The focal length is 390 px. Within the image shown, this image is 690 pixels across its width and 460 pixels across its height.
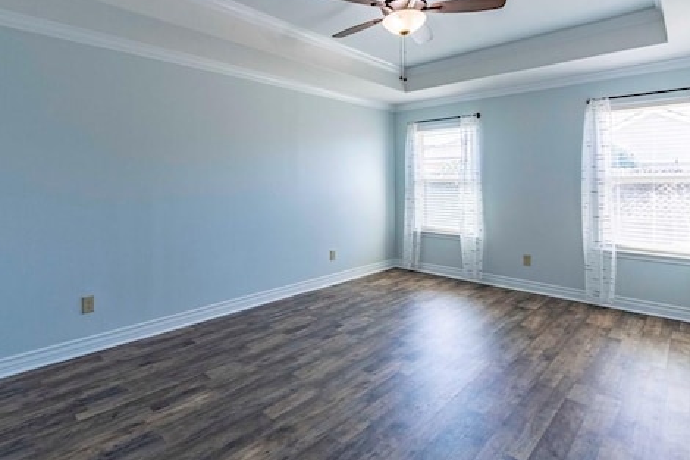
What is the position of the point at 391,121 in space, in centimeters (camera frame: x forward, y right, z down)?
(596, 68, -164)

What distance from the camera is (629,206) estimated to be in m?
4.11

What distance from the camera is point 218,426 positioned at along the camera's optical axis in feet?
6.94

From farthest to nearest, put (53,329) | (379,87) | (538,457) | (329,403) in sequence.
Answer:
(379,87) > (53,329) > (329,403) > (538,457)

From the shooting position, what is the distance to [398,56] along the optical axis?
442 cm

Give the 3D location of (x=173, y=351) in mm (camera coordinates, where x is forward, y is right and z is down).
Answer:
(3045, -1367, 971)

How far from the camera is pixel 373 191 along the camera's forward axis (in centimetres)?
571

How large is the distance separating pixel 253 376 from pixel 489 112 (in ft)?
13.7

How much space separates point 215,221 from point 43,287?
1.48 meters

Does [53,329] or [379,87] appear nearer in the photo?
[53,329]

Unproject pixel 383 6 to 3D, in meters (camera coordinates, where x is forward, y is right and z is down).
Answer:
(2.58, 0.25, -1.45)

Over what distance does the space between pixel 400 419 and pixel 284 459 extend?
69 cm

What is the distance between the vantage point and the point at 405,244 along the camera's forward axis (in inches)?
232

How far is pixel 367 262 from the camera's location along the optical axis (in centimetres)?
566

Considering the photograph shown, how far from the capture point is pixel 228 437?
6.66 ft

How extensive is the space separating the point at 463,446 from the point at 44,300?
299cm

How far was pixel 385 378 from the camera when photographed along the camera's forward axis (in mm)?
2665

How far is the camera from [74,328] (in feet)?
9.63

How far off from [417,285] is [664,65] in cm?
328

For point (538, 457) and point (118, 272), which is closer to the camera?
point (538, 457)

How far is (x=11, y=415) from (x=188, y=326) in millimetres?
1482

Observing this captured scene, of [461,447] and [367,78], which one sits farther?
[367,78]

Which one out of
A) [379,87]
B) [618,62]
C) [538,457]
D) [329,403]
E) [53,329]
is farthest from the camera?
[379,87]
